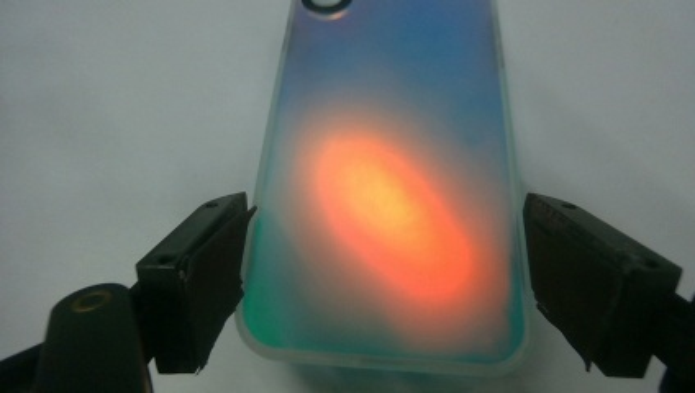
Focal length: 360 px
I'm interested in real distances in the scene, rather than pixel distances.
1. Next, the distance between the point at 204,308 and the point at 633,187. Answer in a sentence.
It comes to 5.3 in.
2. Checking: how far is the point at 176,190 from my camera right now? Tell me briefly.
Roughly 4.9 in.
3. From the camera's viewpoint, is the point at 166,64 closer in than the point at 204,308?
No.
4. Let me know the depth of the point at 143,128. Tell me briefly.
Somewhere near 5.2 in.
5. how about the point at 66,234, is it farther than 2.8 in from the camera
Yes.
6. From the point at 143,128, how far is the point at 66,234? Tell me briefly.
Approximately 1.8 in.
